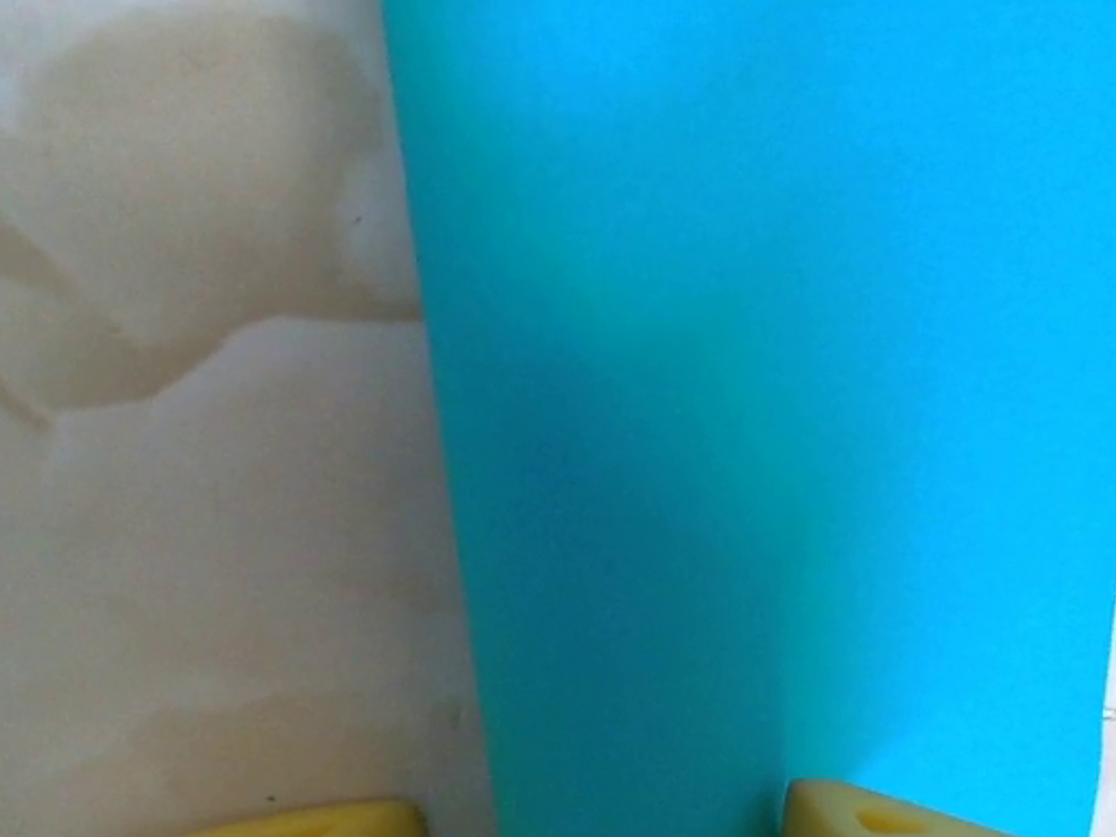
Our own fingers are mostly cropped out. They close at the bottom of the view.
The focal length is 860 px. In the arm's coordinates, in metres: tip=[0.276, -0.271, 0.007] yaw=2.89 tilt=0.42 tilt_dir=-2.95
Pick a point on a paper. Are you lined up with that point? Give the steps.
Paper: at (772, 413)
Going straight down, the gripper lands at: (590, 819)
Gap right in the image ≈ 0.015 m
Gap up in the image ≈ 0.044 m
Image right, in the arm's axes = (cos(yaw), sin(yaw)) = (cos(2.89), sin(2.89)) = (-0.969, 0.249)
Image up, in the arm's axes = (-sin(yaw), cos(yaw)) = (-0.249, -0.969)
Move = gap right · image right + gap up · image up = 0.015 · (-0.969, 0.249) + 0.044 · (-0.249, -0.969) = (-0.025, -0.039) m
Target = tip + move = (0.276, -0.271) + (-0.025, -0.039) = (0.251, -0.310) m
Length of the move = √((-0.025)² + (-0.039)²) = 0.046 m
Lined up (within 0.02 m)? 0.046 ≥ 0.02, so no
